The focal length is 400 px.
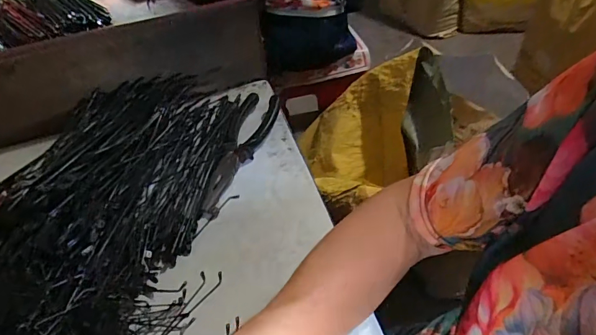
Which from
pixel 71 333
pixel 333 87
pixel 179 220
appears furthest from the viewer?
pixel 333 87

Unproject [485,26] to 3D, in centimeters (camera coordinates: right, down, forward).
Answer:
(81.8, -61.8, 176.1)

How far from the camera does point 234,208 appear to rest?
433 millimetres

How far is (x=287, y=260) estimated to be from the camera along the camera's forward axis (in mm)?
391

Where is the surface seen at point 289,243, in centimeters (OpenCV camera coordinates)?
(-0.8, 7.6, 40.2)

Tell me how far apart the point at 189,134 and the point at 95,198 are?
0.427 ft

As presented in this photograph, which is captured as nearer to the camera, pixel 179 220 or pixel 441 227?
pixel 441 227

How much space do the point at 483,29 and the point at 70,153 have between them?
1.804 metres

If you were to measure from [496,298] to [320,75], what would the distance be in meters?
0.859

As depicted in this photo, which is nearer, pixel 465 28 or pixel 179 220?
pixel 179 220

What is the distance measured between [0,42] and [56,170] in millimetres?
356

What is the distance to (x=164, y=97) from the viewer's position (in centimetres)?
50.1

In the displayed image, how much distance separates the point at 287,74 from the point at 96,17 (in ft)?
1.493

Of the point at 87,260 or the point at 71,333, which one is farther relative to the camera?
the point at 87,260

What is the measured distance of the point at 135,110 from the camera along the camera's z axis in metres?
0.473

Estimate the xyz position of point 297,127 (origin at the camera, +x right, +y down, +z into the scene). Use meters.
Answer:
(-0.004, -0.163, 1.637)

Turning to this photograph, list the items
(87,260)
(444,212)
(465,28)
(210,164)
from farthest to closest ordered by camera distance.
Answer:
(465,28) > (210,164) > (87,260) > (444,212)

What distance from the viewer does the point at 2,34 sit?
63.5cm

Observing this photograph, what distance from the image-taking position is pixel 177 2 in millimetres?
750

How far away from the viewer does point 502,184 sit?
262mm

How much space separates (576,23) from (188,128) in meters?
1.191

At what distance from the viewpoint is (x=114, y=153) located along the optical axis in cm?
42.7

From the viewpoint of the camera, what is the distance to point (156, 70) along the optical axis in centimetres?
52.2
